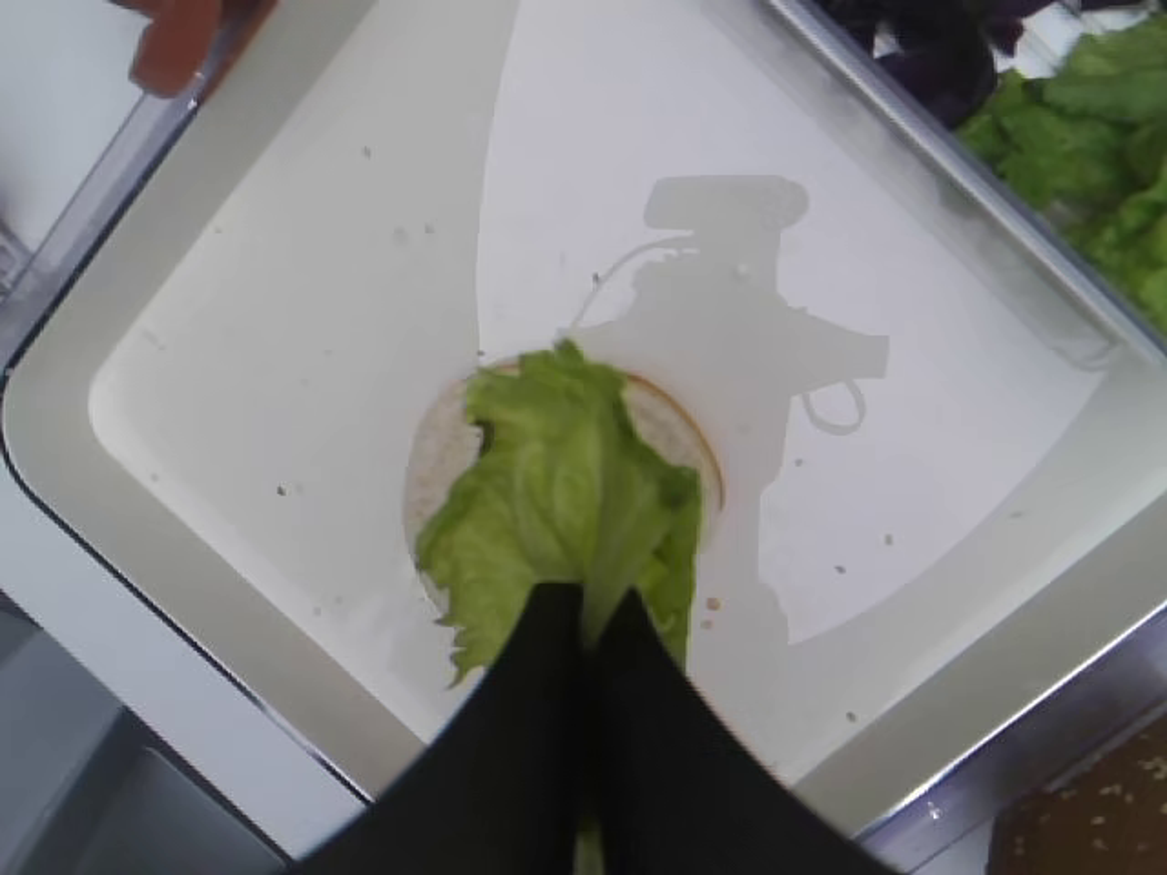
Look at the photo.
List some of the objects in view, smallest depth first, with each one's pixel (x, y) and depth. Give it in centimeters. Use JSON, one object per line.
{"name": "purple lettuce leaf", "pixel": [943, 57], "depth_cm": 20.4}
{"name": "orange plastic object", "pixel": [172, 50], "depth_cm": 20.4}
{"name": "metal food container", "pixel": [1051, 33], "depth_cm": 20.7}
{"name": "white tray", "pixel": [912, 434], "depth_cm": 23.7}
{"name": "round bread slice", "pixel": [445, 445], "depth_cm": 24.2}

